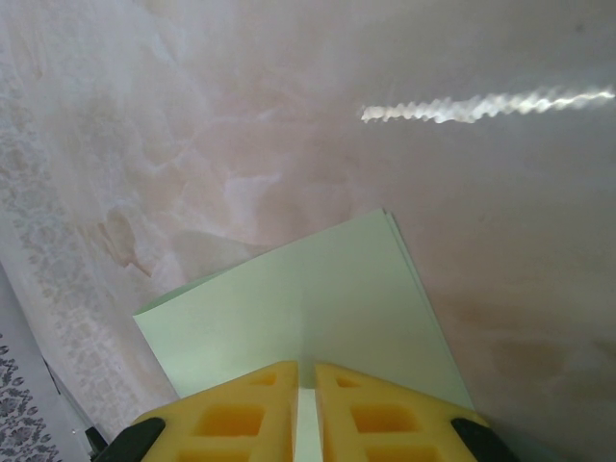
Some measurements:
* **estimated depth of the point at <111, 54> (millimeters):** 108
* **the point at <390, 216> depth (millimeters):** 62
* **the point at <186, 19> observed depth (millimeters):** 80
* **how much farther the point at <117, 316> is than the point at <262, 140> (millimeters):** 123
* **depth of the point at <121, 399> (millimeters):** 271
* **depth reading for the point at <100, 140> (millimeters):** 134
